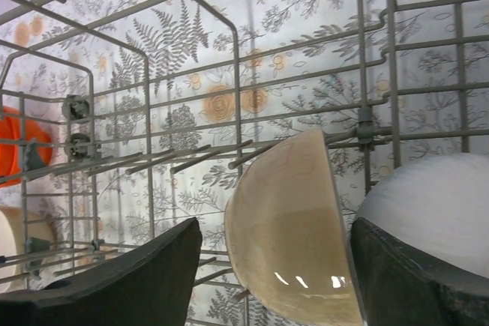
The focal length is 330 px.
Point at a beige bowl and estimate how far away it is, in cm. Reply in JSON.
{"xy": [286, 235], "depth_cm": 14.5}
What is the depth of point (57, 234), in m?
0.459
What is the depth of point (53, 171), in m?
0.370
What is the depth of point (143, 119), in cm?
37.8
